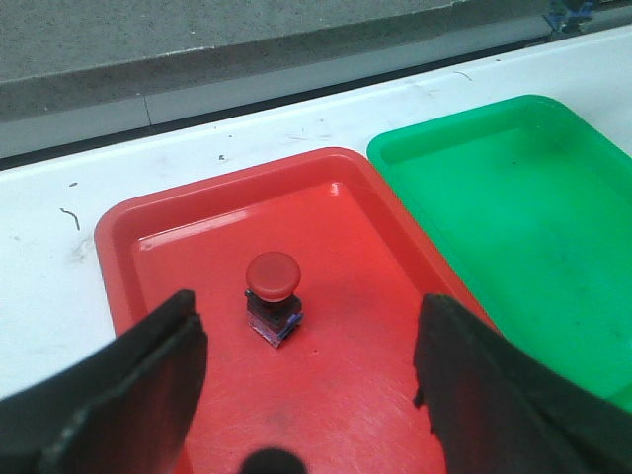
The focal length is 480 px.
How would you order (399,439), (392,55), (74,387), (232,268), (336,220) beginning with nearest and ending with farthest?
1. (74,387)
2. (399,439)
3. (232,268)
4. (336,220)
5. (392,55)

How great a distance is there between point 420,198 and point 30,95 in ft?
1.256

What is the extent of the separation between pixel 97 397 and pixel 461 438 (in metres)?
0.066

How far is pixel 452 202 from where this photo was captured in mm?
494

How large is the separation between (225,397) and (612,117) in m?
0.565

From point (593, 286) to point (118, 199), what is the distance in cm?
44.8

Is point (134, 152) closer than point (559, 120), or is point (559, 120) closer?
point (134, 152)

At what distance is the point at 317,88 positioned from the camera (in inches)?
23.79

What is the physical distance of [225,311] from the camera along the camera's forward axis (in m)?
0.397

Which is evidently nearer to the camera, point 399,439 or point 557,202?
point 399,439

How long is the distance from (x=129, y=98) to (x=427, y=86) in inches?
14.35

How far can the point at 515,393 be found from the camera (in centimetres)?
7.5

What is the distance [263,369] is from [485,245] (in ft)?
0.781

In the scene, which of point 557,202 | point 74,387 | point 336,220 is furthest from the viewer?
point 557,202

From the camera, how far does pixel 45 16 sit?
0.505m

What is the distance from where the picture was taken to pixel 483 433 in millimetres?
86

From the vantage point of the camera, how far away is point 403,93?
620 mm

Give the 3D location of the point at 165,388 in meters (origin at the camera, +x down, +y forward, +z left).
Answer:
(0.031, 0.088, 0.027)

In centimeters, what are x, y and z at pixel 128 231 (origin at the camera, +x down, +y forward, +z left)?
(1.5, 42.8, 16.5)

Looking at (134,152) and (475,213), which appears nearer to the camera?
(475,213)

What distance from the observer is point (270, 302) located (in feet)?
1.110

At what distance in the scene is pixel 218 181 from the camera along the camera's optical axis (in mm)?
454

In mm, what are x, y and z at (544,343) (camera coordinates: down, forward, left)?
(104, 396, -185)
